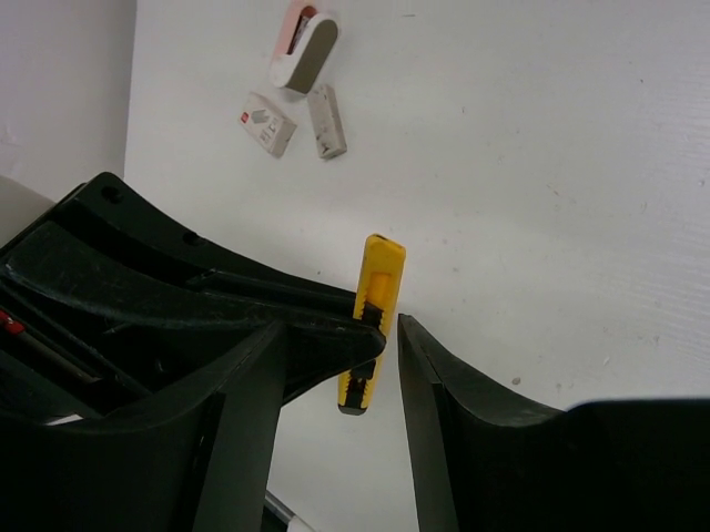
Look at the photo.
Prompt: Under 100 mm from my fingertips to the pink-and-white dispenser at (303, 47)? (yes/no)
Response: no

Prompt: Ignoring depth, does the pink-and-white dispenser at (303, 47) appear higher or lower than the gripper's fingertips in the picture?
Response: higher

